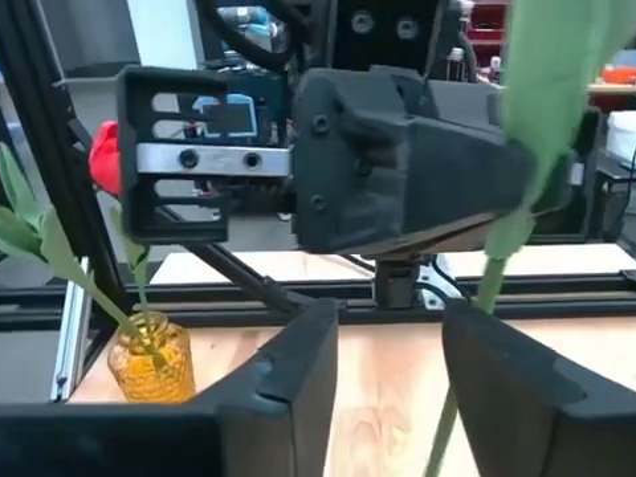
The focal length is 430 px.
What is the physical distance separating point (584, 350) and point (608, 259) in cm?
22.8

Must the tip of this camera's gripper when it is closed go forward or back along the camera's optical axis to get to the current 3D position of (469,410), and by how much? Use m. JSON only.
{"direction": "back", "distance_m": 0.023}

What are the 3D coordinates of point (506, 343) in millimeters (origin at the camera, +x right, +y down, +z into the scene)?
(35, 19, 76)

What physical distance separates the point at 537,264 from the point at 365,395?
36.1 cm

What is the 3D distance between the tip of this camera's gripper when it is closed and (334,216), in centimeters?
4.3

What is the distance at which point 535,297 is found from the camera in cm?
54.3

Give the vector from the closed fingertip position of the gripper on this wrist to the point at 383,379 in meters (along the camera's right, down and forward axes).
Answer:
(0.052, 0.134, 0.351)

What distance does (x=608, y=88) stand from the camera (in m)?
2.547

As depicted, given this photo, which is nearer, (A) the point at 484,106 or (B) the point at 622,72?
(A) the point at 484,106

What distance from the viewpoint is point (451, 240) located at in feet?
0.392

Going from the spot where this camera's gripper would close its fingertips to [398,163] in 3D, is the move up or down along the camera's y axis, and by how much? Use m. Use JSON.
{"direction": "up", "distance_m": 0.039}

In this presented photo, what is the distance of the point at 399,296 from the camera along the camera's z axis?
528 mm

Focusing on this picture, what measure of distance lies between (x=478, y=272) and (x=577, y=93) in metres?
0.575

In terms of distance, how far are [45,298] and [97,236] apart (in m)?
0.178

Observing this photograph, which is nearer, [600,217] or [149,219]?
[149,219]

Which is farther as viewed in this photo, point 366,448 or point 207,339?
point 207,339

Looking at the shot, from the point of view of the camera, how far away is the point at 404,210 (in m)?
0.108

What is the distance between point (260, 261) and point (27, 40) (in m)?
0.396

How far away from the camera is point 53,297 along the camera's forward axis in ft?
1.982

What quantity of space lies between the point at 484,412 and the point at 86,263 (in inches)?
20.55

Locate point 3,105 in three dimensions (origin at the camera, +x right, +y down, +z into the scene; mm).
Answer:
(-1850, -787, 2677)

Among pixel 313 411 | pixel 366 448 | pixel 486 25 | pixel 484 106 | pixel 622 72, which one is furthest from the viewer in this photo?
pixel 486 25

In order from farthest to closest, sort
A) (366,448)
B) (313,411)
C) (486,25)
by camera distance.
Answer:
(486,25), (366,448), (313,411)

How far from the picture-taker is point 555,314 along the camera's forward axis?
522mm

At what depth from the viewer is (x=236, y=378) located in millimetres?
66

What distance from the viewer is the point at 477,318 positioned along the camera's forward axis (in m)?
0.089

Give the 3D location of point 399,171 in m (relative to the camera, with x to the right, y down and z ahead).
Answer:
(0.021, -0.017, 0.110)
